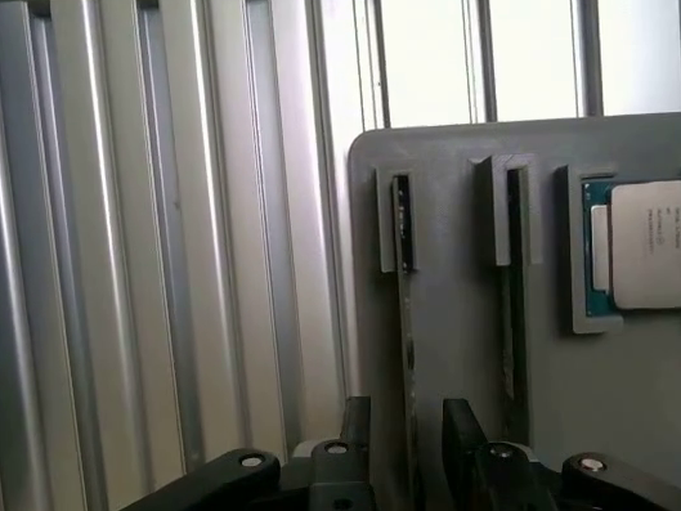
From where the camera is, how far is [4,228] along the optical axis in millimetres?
197

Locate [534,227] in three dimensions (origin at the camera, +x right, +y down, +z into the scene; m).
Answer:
(0.069, -0.010, 0.177)

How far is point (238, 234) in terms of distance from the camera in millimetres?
193

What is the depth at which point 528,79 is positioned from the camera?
185mm

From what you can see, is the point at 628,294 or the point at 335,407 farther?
the point at 335,407

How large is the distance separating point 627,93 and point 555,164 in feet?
0.133

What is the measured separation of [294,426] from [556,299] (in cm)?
10.9

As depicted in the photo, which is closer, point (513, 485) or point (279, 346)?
point (513, 485)

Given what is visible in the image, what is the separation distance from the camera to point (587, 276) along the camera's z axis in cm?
16.8

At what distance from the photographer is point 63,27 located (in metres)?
0.194

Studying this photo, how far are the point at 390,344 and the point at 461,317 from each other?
2.8 cm

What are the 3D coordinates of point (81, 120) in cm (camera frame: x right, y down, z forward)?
(-9.7, -5.1, 19.5)

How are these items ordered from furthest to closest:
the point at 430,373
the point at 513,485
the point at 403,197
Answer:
1. the point at 430,373
2. the point at 403,197
3. the point at 513,485

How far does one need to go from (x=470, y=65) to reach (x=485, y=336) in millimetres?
100

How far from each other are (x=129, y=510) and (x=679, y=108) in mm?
212

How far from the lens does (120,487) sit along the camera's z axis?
7.72 inches

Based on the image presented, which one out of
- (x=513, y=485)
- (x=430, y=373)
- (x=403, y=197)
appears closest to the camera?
(x=513, y=485)

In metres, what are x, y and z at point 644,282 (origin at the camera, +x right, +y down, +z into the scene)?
(0.102, 0.009, 0.164)

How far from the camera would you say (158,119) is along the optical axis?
19.5 centimetres

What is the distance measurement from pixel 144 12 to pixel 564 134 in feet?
0.531

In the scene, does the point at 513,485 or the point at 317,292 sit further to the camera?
the point at 317,292

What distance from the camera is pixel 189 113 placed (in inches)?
7.61

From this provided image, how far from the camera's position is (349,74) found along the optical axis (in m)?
0.189
